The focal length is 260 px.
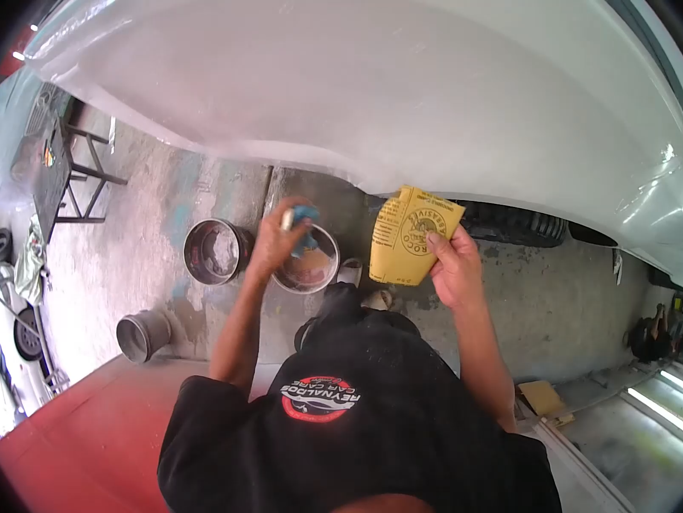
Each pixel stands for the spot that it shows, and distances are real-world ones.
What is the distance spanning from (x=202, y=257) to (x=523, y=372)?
2284 millimetres

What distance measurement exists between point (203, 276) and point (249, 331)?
3.088ft

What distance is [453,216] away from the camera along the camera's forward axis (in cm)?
33.0

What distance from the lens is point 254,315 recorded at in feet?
1.391

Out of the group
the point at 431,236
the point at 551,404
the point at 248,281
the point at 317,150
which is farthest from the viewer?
the point at 551,404

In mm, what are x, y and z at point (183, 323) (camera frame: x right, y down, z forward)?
(-1097, 443, 1537)

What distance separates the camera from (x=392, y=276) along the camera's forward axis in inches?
14.21

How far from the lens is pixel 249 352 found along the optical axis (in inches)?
16.15

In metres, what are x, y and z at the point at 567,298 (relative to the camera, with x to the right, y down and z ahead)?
(1.767, 0.313, 1.475)

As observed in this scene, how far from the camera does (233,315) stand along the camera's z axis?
40.6 centimetres

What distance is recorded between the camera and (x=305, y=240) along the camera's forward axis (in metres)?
0.466

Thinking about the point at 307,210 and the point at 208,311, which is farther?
the point at 208,311

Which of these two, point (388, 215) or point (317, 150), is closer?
point (388, 215)

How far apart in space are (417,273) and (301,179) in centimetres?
117.2

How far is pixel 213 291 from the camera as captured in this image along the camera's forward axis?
1480 millimetres

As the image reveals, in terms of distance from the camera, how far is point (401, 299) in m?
1.469

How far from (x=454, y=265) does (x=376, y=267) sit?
10.5cm

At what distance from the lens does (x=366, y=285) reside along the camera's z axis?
59.08 inches

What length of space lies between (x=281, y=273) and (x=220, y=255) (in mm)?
361

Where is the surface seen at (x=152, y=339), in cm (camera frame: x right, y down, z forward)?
(-121.2, 50.5, 129.9)

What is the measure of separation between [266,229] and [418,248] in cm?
24.5

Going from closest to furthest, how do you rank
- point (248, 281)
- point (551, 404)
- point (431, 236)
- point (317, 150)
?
1. point (431, 236)
2. point (248, 281)
3. point (317, 150)
4. point (551, 404)
